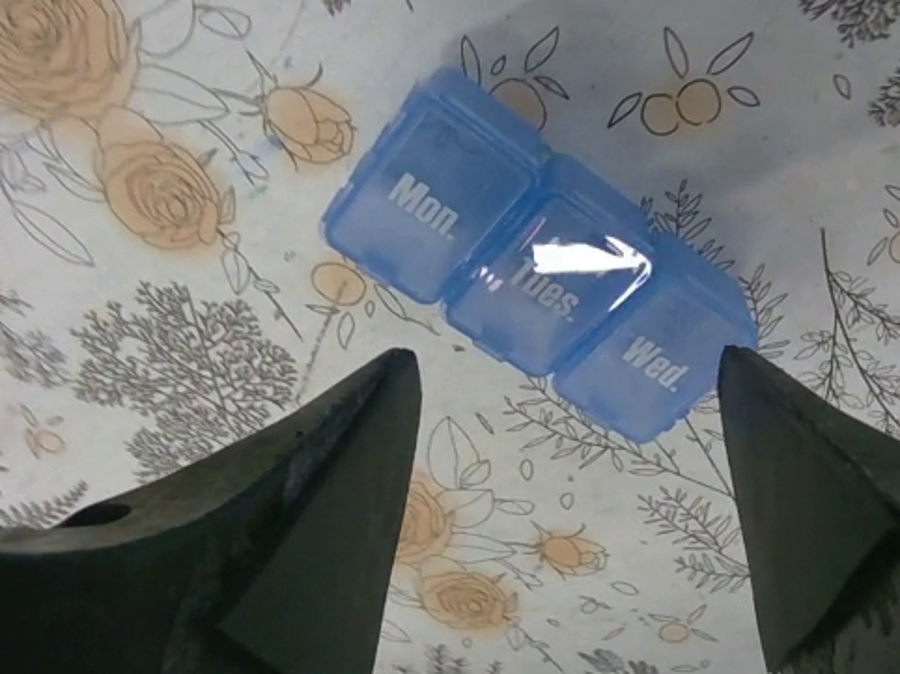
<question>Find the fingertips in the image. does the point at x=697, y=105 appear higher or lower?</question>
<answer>higher</answer>
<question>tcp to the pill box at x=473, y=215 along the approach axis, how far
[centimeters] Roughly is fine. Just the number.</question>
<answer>2</answer>
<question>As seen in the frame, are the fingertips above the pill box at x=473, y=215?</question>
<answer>no</answer>
